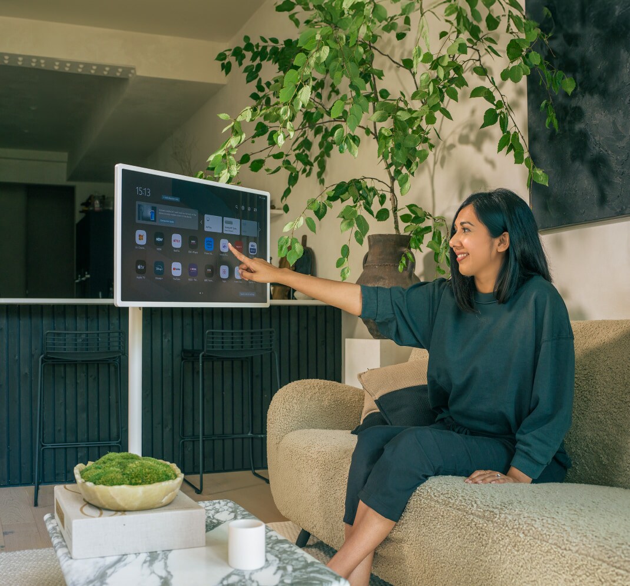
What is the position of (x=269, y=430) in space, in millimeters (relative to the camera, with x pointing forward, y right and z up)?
(2568, -168, -505)

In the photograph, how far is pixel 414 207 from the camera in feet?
9.86

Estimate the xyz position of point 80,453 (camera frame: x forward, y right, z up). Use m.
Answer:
(4.03, -1.35, -0.93)

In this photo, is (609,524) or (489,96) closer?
(609,524)

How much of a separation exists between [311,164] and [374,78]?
646 mm

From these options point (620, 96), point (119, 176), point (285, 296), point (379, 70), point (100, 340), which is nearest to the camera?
point (119, 176)

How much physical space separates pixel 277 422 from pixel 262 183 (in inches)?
131

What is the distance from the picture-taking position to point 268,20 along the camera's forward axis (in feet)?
17.2

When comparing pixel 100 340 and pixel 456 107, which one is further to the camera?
pixel 100 340

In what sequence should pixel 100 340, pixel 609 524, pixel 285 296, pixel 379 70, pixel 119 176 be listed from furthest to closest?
pixel 285 296, pixel 100 340, pixel 379 70, pixel 119 176, pixel 609 524

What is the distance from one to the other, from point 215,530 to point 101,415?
2.79m

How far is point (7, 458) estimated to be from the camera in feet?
12.6

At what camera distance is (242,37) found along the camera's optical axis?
230 inches

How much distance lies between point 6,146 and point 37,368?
253 inches

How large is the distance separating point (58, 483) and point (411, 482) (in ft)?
9.17

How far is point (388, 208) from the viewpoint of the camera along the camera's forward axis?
3.73 meters

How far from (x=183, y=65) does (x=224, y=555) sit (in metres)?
5.42

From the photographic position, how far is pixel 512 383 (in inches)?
70.0

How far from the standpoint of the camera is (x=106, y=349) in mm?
3932

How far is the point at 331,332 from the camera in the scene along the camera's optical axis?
4.56 metres

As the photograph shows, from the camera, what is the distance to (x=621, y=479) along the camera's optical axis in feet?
5.70

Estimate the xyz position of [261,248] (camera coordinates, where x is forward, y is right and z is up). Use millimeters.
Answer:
(2098, -160, 133)
